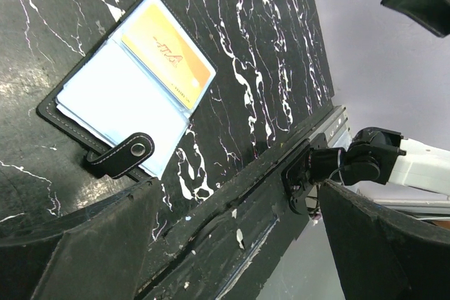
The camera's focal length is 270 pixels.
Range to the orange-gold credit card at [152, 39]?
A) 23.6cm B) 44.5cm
A
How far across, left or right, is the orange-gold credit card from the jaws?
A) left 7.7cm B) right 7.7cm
A
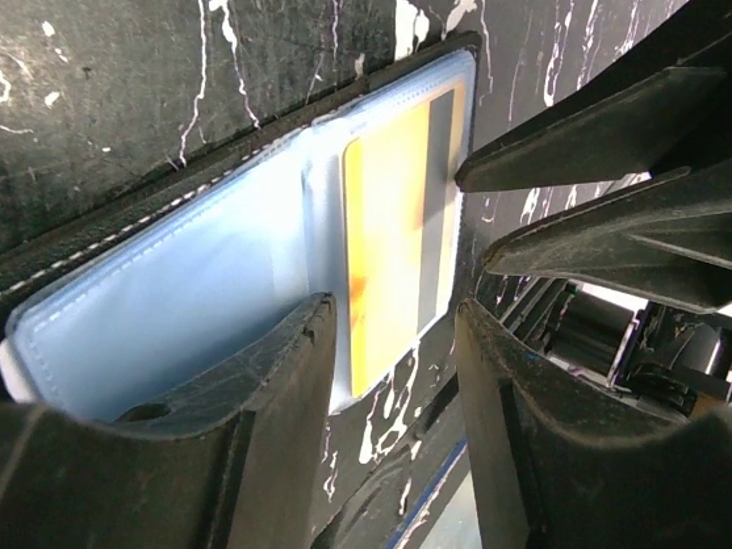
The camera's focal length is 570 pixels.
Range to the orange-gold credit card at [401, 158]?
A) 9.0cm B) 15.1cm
B
